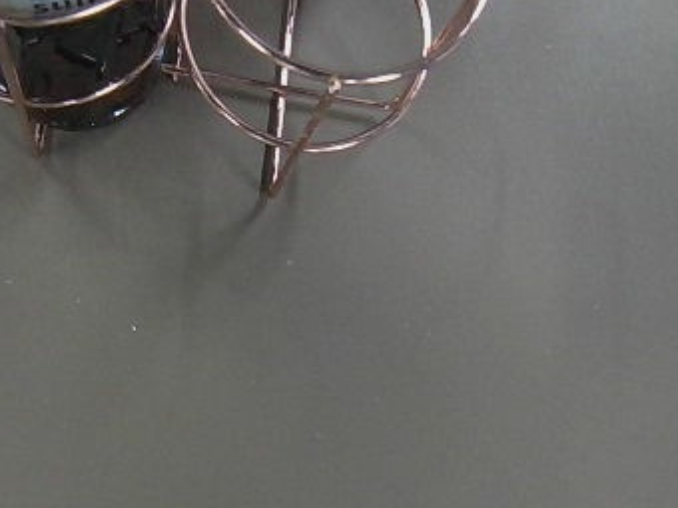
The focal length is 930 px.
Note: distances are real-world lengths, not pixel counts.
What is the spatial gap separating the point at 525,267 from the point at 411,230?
0.050 m

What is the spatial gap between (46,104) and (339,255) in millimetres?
124

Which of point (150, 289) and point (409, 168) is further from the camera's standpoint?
point (409, 168)

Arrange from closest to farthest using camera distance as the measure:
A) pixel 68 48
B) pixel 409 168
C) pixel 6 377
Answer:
1. pixel 68 48
2. pixel 6 377
3. pixel 409 168

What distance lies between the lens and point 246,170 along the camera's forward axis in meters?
0.365

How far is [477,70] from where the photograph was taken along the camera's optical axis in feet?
1.303

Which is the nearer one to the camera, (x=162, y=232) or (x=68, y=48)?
(x=68, y=48)

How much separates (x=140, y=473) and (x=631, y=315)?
0.686 feet

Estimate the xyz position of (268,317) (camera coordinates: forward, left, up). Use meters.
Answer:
(0.355, 0.027, -0.025)

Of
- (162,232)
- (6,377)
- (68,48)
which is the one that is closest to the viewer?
(68,48)

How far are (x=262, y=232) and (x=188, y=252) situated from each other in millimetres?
30

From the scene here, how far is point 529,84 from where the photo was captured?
40.1 cm

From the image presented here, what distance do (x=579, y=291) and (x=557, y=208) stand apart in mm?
36

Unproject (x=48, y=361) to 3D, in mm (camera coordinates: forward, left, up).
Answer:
(333, 105, -39)

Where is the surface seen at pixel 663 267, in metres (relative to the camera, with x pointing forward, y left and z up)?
(0.397, -0.137, -0.006)

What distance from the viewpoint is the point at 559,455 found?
0.369 metres

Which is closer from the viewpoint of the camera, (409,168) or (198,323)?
(198,323)

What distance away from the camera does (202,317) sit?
0.349 m

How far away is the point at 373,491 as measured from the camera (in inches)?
13.76

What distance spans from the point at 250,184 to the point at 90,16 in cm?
12.3

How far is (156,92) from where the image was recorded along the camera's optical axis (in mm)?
364

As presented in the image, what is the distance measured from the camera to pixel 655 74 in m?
0.416

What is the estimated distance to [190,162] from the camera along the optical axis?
1.184ft
